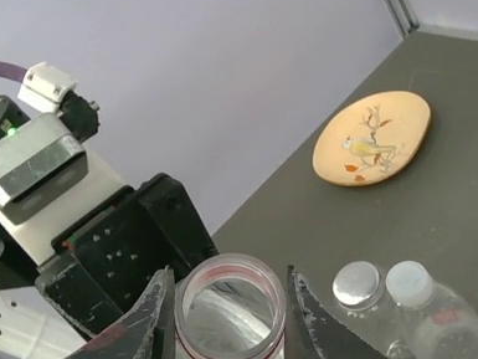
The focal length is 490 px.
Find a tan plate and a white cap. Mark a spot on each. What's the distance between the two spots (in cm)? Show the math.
Tan plate: pixel (371, 139), depth ≈ 80.5 cm
White cap: pixel (409, 280), depth ≈ 36.3 cm
Gap across the image ≈ 19.1 cm
Depth gap = 80.5 − 36.3 = 44.2 cm
Total distance = √(gap across the image² + depth gap²) = √(19.1² + 44.2²) = 48.2 cm
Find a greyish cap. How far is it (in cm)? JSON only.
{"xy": [358, 282], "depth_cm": 50.6}
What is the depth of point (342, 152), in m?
0.828
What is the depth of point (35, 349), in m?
0.564
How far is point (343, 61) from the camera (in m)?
0.945
